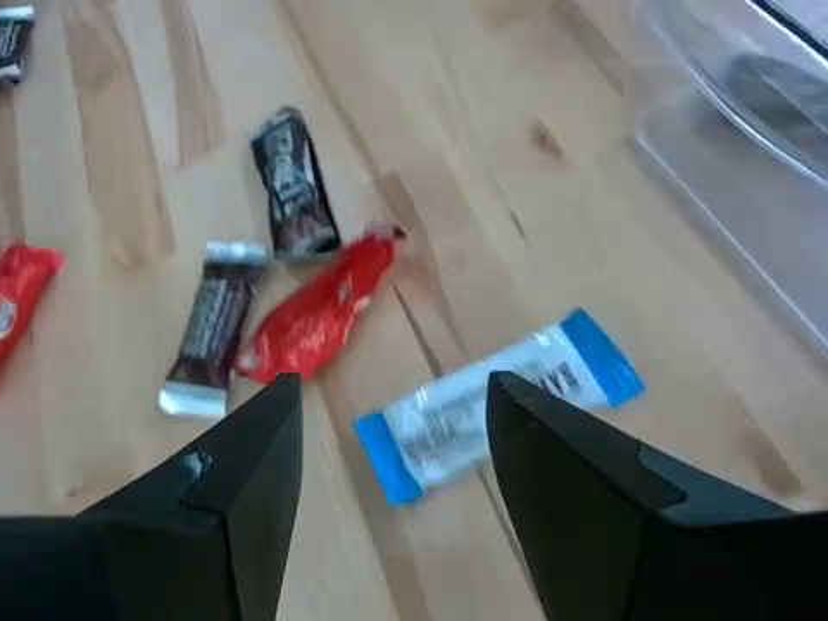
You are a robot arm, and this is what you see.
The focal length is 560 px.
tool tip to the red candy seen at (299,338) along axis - 10.2 centimetres.
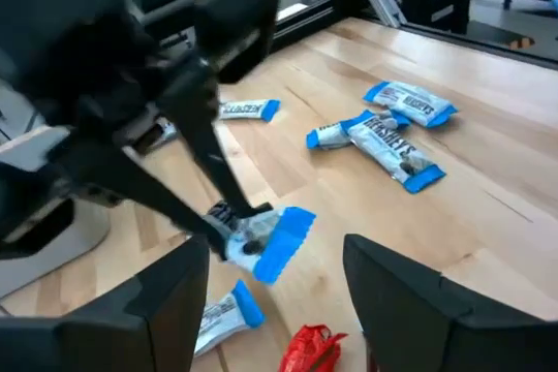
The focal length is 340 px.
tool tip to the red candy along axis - 3.8 centimetres.
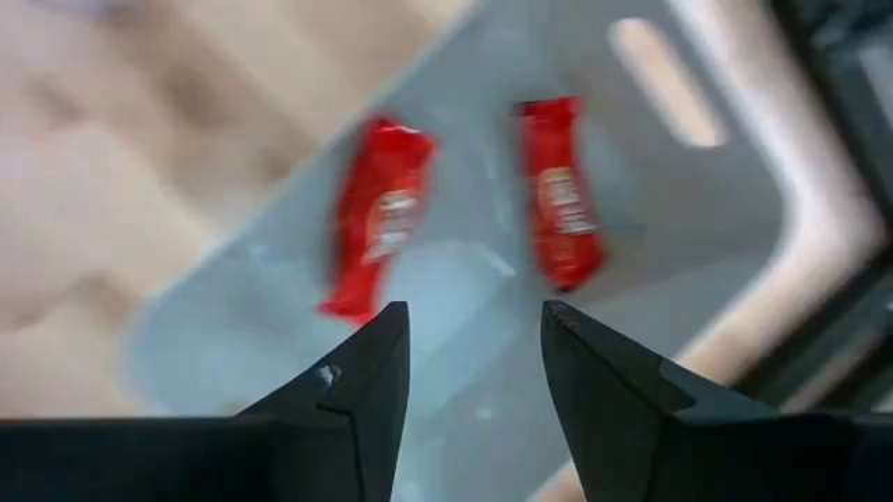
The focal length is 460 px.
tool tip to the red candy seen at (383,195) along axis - 8.5 centimetres.
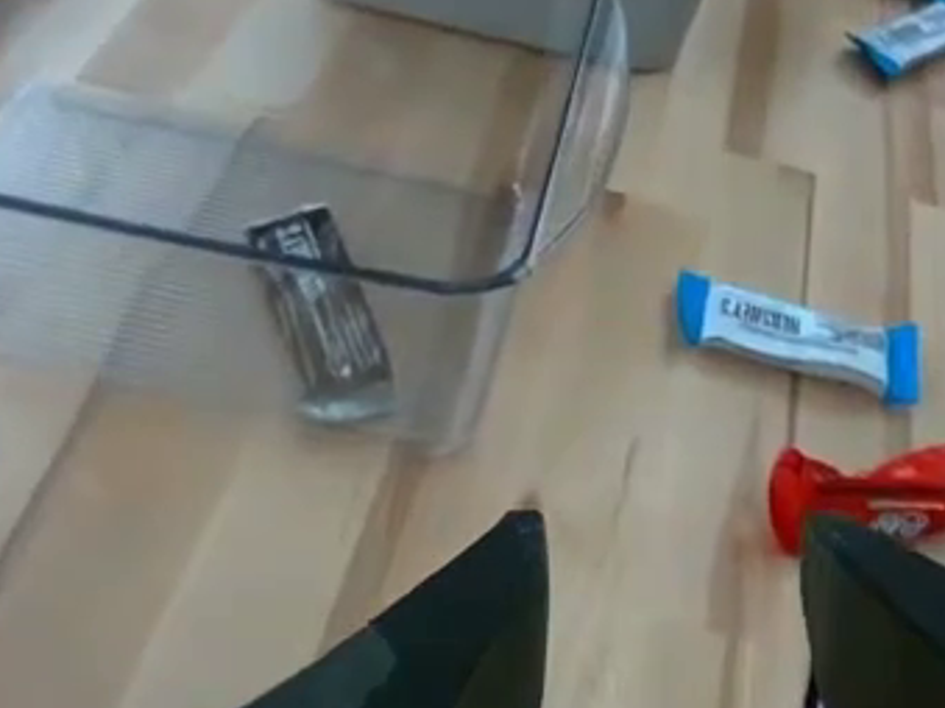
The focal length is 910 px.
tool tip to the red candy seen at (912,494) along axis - 16.6 centimetres.
